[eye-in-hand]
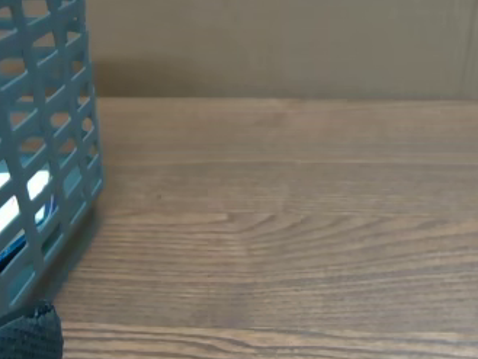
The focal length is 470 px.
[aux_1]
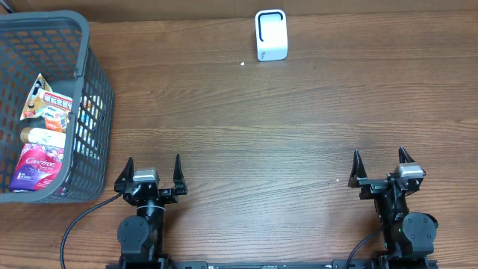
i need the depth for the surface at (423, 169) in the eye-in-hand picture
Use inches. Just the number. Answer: 17.5
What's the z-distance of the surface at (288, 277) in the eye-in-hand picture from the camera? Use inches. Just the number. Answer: 13.5
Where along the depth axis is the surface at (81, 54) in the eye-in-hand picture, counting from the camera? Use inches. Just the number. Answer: 12.7
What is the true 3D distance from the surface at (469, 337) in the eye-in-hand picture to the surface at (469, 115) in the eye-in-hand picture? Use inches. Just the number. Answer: 13.1
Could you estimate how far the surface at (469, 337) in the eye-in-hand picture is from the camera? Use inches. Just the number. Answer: 11.1
